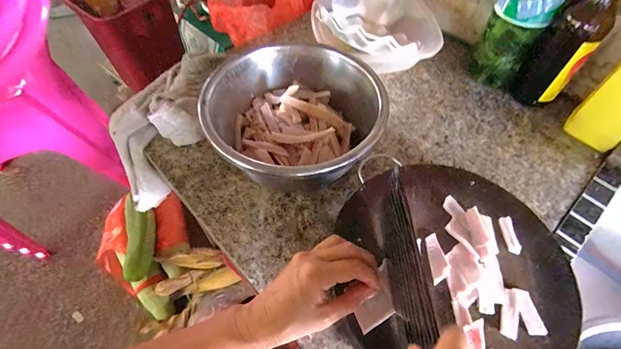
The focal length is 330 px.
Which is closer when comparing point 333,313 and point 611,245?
point 333,313

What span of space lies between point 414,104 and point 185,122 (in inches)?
14.27

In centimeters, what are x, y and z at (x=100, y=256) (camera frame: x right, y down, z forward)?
(-65.5, 25.5, 101.8)

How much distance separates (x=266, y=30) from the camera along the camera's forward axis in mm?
668

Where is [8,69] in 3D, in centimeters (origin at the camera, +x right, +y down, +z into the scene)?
(-71.2, -24.8, 76.7)

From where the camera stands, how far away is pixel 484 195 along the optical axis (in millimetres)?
402

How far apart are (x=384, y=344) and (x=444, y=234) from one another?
0.445 feet

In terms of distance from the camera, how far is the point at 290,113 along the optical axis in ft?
1.48

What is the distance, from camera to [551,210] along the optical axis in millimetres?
435

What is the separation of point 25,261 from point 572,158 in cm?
148.3

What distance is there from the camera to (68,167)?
1.30 m

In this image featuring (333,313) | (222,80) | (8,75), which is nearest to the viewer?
(333,313)

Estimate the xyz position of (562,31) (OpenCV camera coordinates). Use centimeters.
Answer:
(35.3, -20.0, 45.6)

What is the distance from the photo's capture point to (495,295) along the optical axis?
332 millimetres

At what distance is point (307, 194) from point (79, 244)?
1.07 meters

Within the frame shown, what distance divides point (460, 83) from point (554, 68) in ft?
0.43

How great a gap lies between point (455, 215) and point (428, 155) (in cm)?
12.8

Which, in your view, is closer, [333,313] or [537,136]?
[333,313]

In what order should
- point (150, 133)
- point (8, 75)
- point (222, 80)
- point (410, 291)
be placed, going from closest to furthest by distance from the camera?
point (410, 291) → point (222, 80) → point (150, 133) → point (8, 75)

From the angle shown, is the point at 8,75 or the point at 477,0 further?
the point at 8,75

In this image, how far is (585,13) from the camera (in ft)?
1.41

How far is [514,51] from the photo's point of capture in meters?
0.51

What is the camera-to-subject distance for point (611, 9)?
1.366 ft
